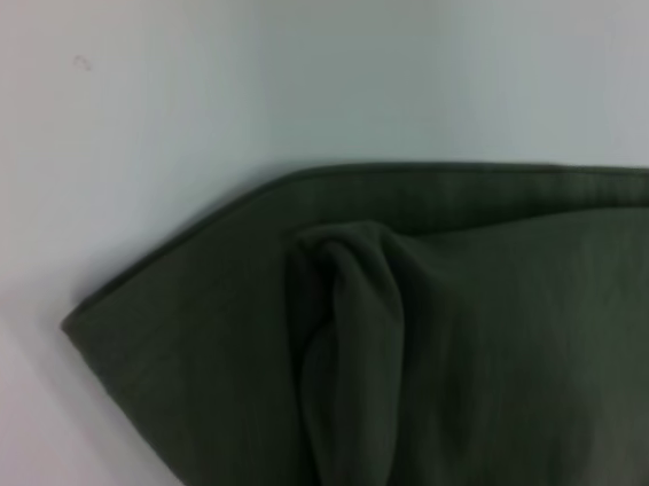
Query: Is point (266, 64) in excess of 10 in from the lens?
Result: No.
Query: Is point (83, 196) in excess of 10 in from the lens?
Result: No.
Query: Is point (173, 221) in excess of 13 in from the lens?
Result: No.
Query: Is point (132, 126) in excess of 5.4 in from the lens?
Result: Yes.
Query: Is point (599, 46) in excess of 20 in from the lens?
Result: No.
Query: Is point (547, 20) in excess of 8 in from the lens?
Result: Yes.
